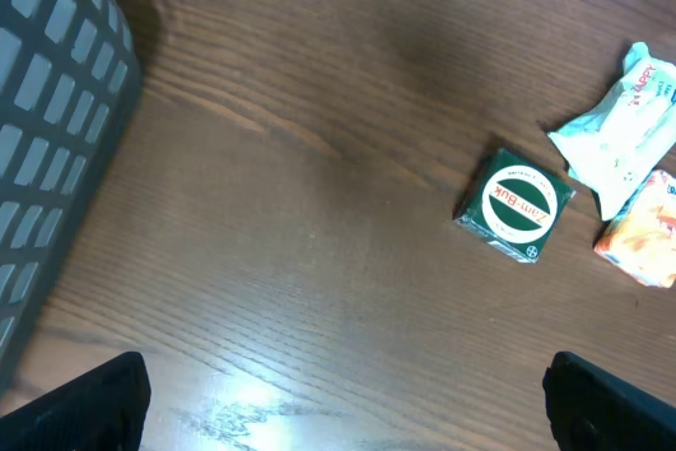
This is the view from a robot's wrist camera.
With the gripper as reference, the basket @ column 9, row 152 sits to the left.
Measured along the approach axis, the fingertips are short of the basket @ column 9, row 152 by 0.120 metres.
